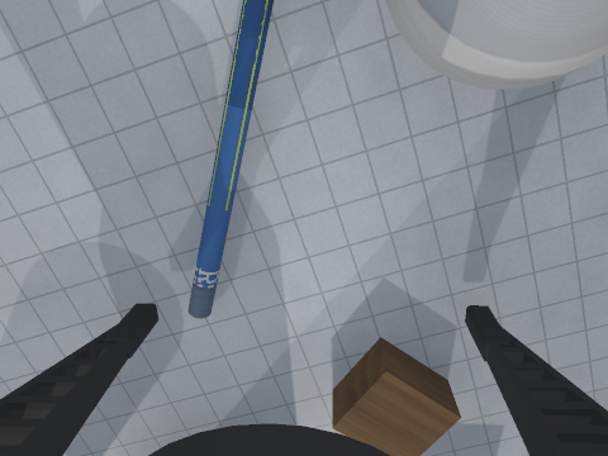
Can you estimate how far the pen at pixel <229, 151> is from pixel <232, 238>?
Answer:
My estimate is 3.1 centimeters.
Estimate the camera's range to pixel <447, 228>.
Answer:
Looks like 13.5 centimeters.
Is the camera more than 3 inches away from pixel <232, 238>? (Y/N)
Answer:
Y.
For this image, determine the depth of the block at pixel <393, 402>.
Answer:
Roughly 13.8 centimeters.
